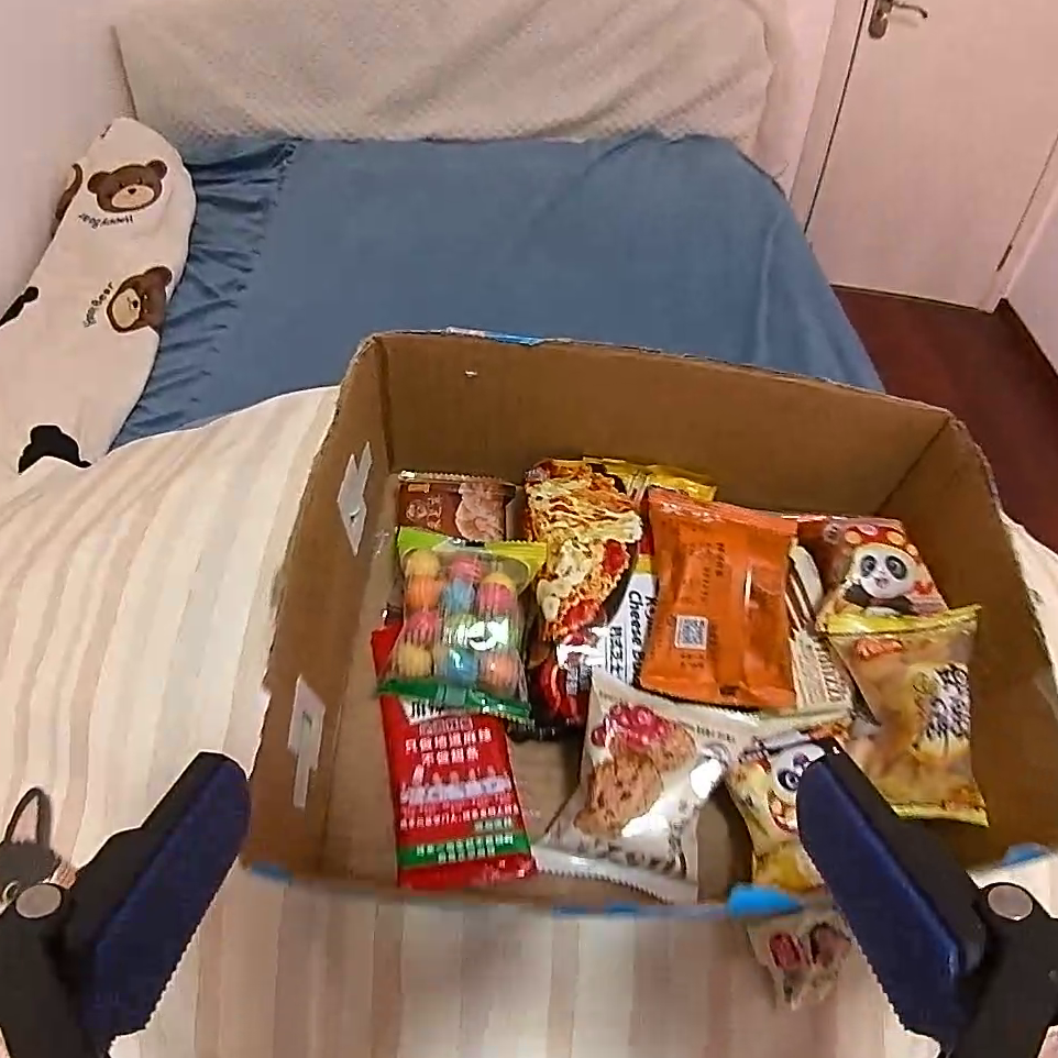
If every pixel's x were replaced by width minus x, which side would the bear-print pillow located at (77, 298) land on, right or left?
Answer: right
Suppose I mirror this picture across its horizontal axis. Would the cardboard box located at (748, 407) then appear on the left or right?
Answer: right
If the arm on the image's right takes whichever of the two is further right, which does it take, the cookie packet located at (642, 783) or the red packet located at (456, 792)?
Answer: the cookie packet
